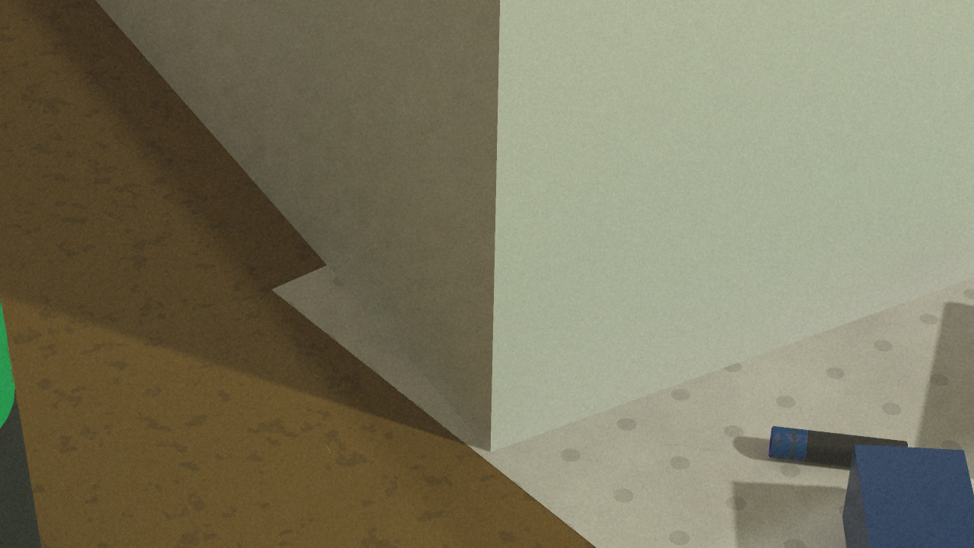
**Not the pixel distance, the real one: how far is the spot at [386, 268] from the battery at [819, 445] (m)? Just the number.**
0.161

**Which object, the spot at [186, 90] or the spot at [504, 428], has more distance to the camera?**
spot at [186, 90]

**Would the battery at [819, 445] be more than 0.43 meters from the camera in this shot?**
Yes

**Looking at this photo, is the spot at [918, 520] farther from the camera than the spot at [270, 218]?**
No

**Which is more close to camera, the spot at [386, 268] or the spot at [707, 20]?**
spot at [707, 20]

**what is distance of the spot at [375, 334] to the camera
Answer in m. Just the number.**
0.670

